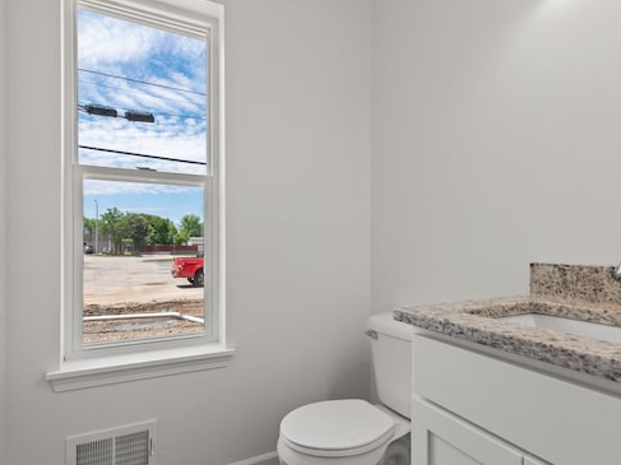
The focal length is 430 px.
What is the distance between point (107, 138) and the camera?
5.90ft

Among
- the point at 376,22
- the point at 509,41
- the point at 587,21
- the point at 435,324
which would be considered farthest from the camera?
the point at 376,22

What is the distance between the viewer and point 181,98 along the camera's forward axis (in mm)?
1950

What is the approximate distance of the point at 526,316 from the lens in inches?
46.4

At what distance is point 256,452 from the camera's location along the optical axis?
1.87 m

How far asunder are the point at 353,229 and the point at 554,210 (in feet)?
3.30

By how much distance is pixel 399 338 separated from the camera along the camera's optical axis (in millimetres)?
1664

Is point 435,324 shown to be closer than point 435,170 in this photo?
Yes

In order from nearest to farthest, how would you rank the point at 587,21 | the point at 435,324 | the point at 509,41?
the point at 435,324
the point at 587,21
the point at 509,41

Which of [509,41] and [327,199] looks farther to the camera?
[327,199]

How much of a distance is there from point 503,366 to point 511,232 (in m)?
0.83

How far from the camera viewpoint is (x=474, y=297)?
161cm

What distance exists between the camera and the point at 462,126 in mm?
1707

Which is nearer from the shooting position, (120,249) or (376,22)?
(120,249)

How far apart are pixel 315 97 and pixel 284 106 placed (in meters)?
0.18

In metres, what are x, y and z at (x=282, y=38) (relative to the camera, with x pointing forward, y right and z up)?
(2.03, -0.13, 0.89)

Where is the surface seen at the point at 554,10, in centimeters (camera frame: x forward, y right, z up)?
(139, 78, 71)

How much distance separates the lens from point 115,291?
5.87ft

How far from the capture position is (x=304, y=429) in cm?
146

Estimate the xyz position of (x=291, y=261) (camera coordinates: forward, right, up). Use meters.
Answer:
(2.01, -0.09, -0.14)

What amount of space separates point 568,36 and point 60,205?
1790 mm

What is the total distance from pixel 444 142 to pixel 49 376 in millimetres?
1735

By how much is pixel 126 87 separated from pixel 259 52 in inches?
23.3
